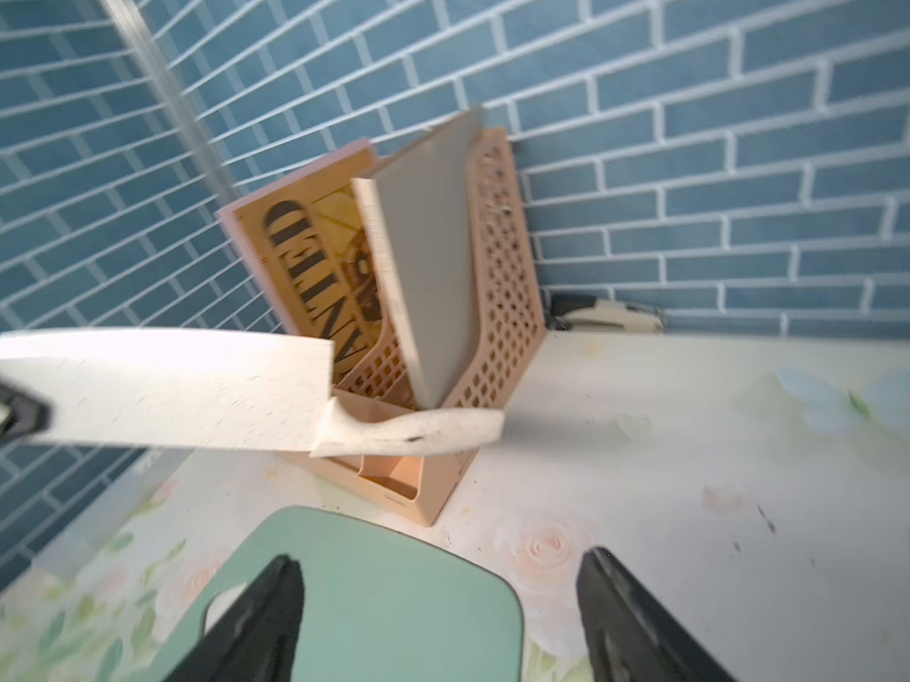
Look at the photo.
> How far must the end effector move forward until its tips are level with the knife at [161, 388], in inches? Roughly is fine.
6 in.
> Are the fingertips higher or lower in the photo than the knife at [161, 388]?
Lower.
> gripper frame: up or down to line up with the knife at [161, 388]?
Down.
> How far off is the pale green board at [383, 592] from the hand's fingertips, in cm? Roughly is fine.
33 cm.
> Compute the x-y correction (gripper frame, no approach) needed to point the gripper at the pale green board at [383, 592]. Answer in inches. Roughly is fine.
2 in left / 11 in down.
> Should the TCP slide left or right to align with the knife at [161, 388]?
Left.
